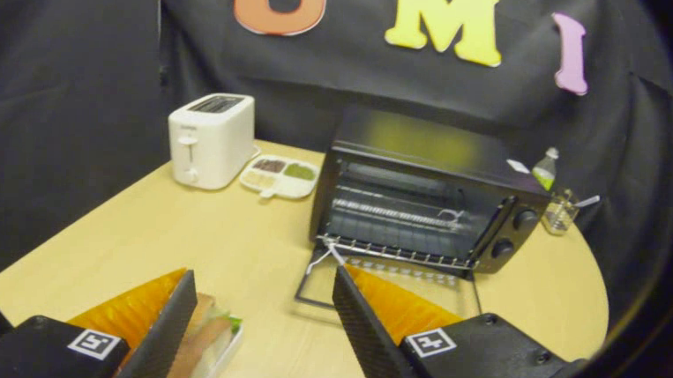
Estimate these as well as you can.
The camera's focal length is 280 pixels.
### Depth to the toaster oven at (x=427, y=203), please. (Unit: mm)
578 mm.

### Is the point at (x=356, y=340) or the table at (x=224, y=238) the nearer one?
The point at (x=356, y=340).

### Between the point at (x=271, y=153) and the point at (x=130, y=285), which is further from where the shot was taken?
The point at (x=271, y=153).

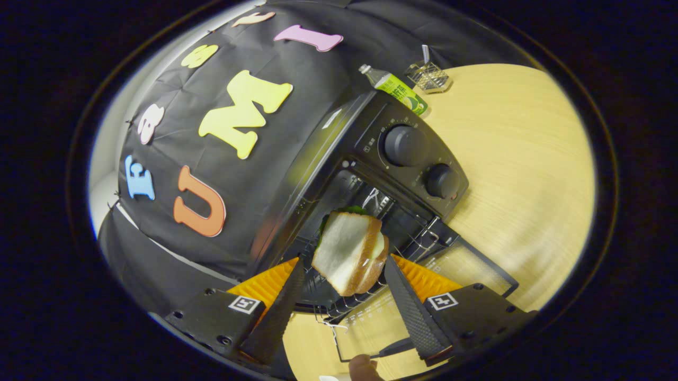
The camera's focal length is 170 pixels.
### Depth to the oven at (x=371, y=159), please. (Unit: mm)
125 mm.

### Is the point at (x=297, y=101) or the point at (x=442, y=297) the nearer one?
The point at (x=442, y=297).

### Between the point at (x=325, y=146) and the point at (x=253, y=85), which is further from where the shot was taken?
The point at (x=253, y=85).

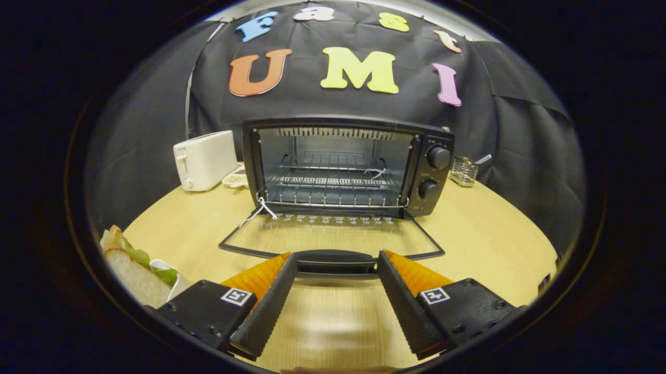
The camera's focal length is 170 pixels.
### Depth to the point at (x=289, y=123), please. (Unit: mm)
212 mm.

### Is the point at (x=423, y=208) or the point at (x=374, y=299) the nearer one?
The point at (x=374, y=299).

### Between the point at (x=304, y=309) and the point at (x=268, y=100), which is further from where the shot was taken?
The point at (x=268, y=100).

